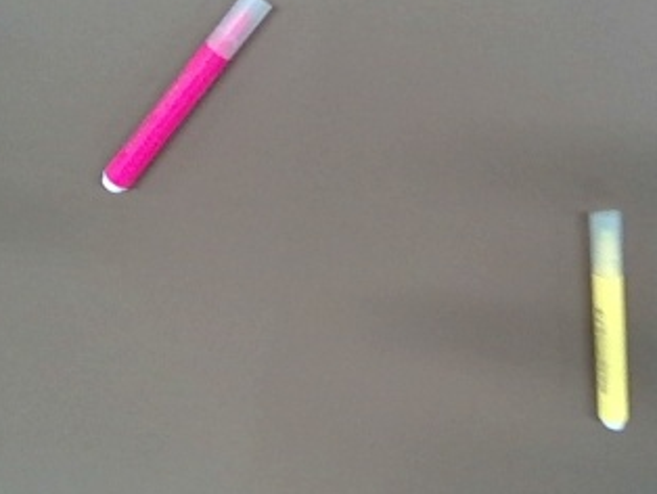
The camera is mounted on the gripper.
measured distance the spot at pixel (360, 164) to the spot at pixel (614, 208) (metres) = 0.14
camera depth of the spot at pixel (459, 478) (metres) = 0.50
the spot at pixel (360, 164) distance from viewpoint (metres) = 0.44
the spot at pixel (147, 45) depth (metres) = 0.42
the spot at pixel (264, 361) z distance from camera (metres) = 0.48
the spot at pixel (264, 361) to the spot at pixel (459, 478) dist (metres) = 0.14
the spot at pixel (455, 390) ↔ the spot at pixel (147, 45) distance (metres) = 0.26
